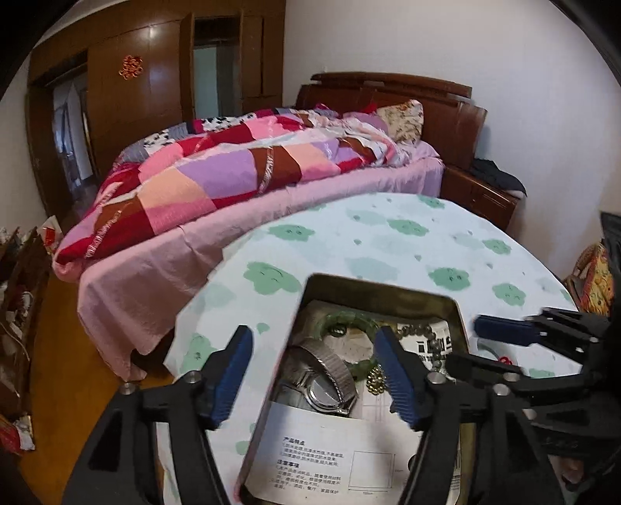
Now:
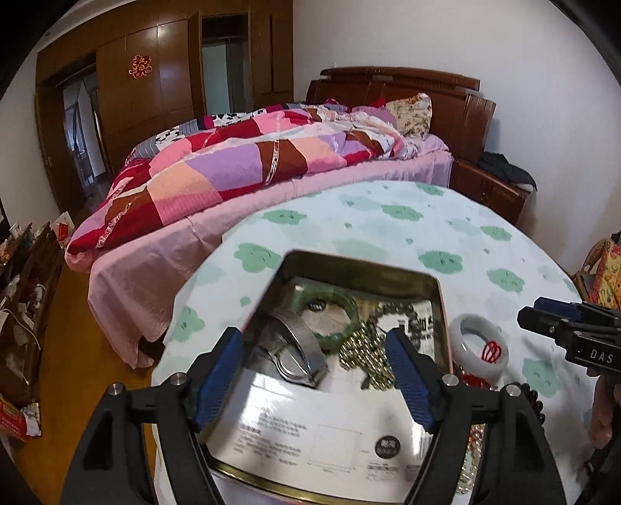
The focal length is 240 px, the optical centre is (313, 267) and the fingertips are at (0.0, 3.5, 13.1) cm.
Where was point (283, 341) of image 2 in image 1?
[309, 371]
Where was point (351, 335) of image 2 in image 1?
[378, 361]
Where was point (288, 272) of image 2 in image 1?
[307, 296]
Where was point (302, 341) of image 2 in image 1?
[332, 370]
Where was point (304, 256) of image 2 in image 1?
[323, 280]
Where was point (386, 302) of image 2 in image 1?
[405, 323]
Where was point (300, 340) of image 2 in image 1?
[330, 369]
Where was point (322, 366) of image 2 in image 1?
[354, 393]
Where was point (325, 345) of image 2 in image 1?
[353, 373]
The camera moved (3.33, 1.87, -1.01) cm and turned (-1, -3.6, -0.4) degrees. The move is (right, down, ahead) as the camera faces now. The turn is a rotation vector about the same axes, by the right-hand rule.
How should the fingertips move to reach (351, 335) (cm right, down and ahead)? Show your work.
In image 1: (378, 361)
Lens distortion: too large to triangulate
Depth: about 18.9 cm
Right of the camera: about 3.1 cm
Down from the camera: about 5.6 cm
From the fingertips = (right, down, depth) - fingertips = (3.1, 5.6, 18.9) - (0.0, 3.5, 13.1) = (3.1, 2.1, 5.8) cm
Between the fingers? no
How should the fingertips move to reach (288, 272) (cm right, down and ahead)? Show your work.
In image 1: (307, 296)
Lens distortion: small
Corrected for the turn = (307, 296) rotated by (1, 3.6, 0.4) degrees = (322, 292)
Parallax in x = 322 - 288 = 34 px
Pixels from centre = 322 - 313 = 9 px
Depth = (focal length * move right - pixels from centre * move ahead) / parallax = (240 * 3.33 - 9 * (-1.01)) / 34 = (799.2 - (-9.09)) / 34 = 808.29 / 34 = 23.8 cm
Right of the camera = (x - centre x) * depth / focal length = (288 - 313) * 23.8 / 240 = -2.5 cm
Down from the camera = (y - centre y) * depth / focal length = (272 - 267) * 23.8 / 240 = 0.5 cm
From the fingertips = (right, down, depth) - fingertips = (-2.5, 0.5, 23.8) - (0.0, 3.5, 13.1) = (-2.5, -3.0, 10.7) cm
Between the fingers? no
